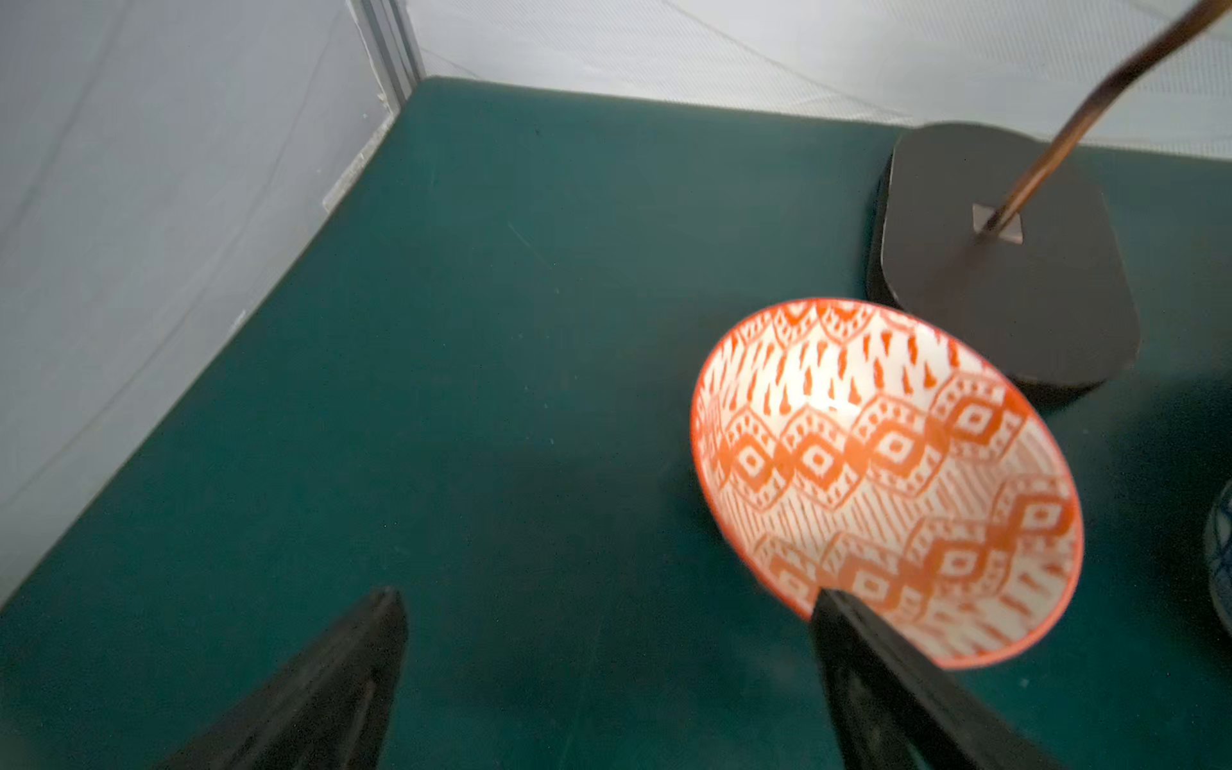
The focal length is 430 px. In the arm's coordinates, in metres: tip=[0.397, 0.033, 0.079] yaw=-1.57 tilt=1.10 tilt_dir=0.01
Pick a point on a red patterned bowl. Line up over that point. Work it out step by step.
Red patterned bowl: pixel (883, 471)
Going straight down, the gripper lands at: (615, 655)
Gap right in the image ≈ 0.104 m
Gap up in the image ≈ 0.055 m
Image right, in the arm's axes = (cos(yaw), sin(yaw)) = (cos(-1.57), sin(-1.57)) = (0.001, -1.000)
Image up, in the arm's axes = (-sin(yaw), cos(yaw)) = (1.000, 0.001)
Move = gap right × image right + gap up × image up = 0.104 × (0.001, -1.000) + 0.055 × (1.000, 0.001) = (0.055, -0.104) m
Target = tip + move = (0.397, 0.033) + (0.055, -0.104) = (0.452, -0.071) m
Length of the move = √(0.055² + (-0.104)²) = 0.118 m
Lined up before the move (within 0.02 m)? 0.118 ≥ 0.02, so no
